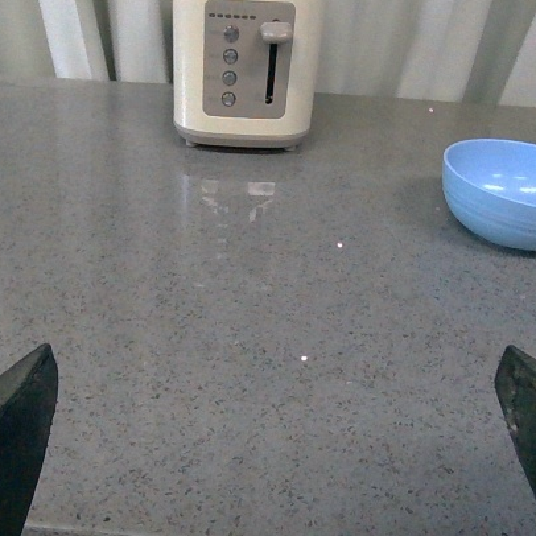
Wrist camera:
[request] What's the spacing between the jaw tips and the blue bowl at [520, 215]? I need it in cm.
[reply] 34.0 cm
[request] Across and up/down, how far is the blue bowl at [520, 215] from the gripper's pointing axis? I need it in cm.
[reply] 20.3 cm right, 9.3 cm down
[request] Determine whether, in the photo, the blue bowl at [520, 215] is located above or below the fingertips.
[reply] above
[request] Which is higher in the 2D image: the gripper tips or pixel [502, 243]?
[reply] pixel [502, 243]
